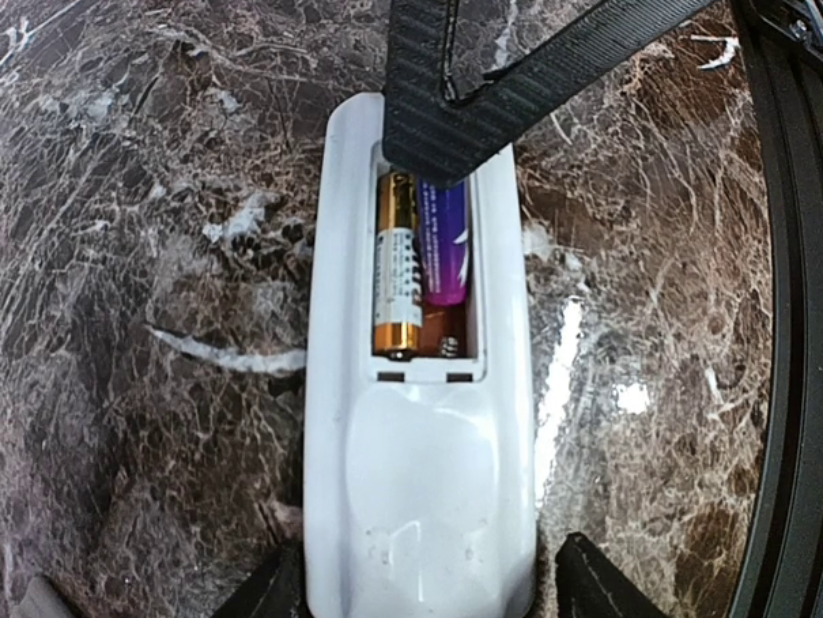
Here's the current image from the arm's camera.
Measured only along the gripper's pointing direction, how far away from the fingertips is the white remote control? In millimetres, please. 6 millimeters
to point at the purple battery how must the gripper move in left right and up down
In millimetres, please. 2 millimeters right, 61 millimeters up
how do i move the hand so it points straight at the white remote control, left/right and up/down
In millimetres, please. 4 millimeters left, 29 millimeters up
